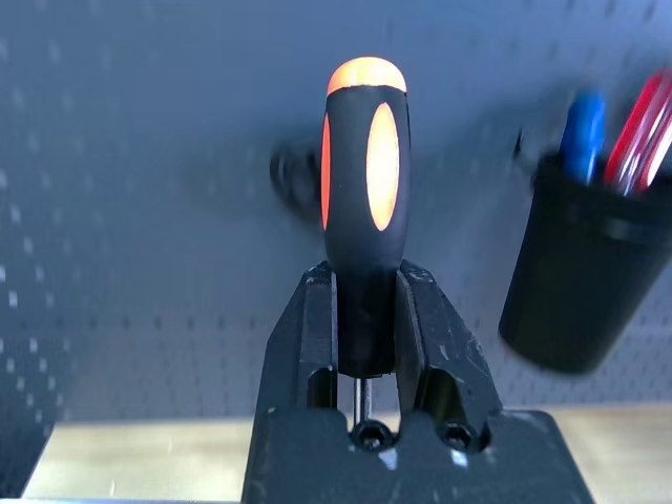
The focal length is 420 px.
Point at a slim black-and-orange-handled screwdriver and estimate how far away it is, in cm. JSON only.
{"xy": [364, 194], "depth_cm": 11.2}
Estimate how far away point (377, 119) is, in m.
0.110
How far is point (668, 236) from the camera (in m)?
0.190
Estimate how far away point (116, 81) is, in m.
0.223
